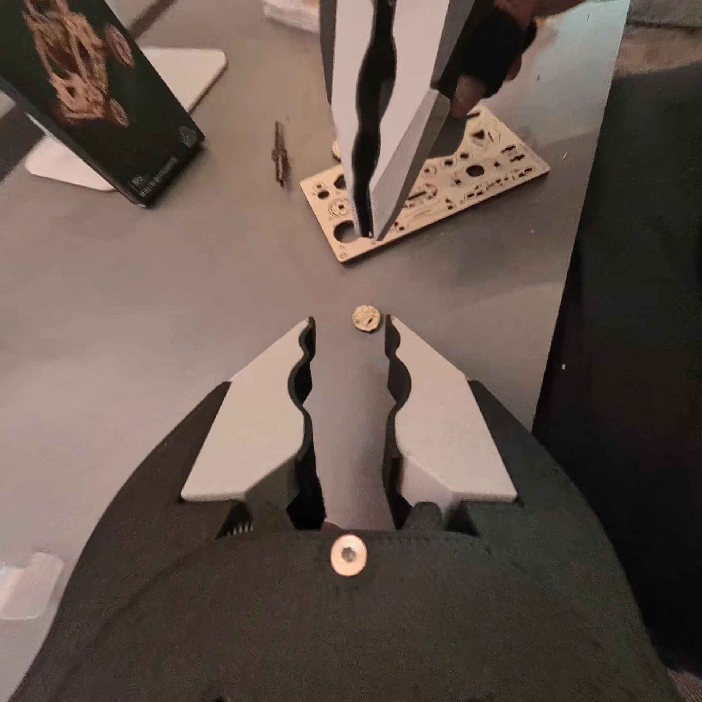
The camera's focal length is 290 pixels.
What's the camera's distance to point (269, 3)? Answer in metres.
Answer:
0.357 m
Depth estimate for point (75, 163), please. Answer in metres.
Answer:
0.319 m
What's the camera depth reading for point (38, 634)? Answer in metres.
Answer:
0.162 m
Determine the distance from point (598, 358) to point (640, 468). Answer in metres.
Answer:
0.059 m
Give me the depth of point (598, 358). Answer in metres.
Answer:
0.166 m
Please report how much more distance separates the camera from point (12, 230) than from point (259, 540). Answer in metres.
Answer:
0.249 m
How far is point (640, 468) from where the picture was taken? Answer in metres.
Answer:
0.153 m
